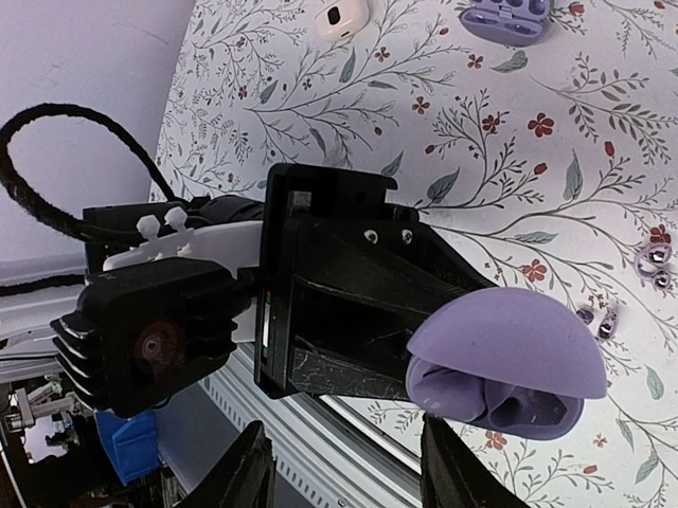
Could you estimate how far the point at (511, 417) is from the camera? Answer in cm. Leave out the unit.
8.0
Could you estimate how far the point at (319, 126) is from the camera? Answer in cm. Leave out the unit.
32.1
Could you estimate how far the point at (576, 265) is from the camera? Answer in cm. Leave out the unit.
19.5
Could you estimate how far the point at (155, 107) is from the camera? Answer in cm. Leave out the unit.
58.2
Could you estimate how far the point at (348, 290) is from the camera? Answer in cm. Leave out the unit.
11.4
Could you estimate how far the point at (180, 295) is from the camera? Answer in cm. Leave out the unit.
9.0
